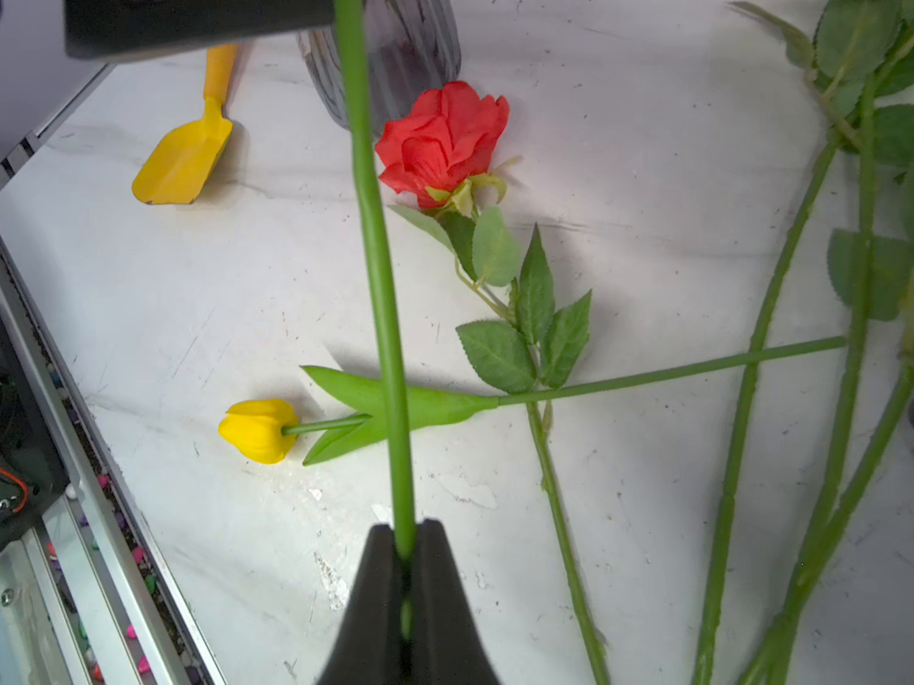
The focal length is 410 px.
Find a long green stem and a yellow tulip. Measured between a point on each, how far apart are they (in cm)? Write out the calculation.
Long green stem: at (399, 481), depth ≈ 8.2 cm
Yellow tulip: at (253, 422), depth ≈ 23.4 cm
Gap across the image ≈ 8.9 cm
Depth gap = 23.4 − 8.2 = 15.2 cm
Total distance = √(gap across the image² + depth gap²) = √(8.9² + 15.2²) = 17.6 cm
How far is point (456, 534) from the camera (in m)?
0.22
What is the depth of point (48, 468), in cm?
29.1
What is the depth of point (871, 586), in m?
0.17
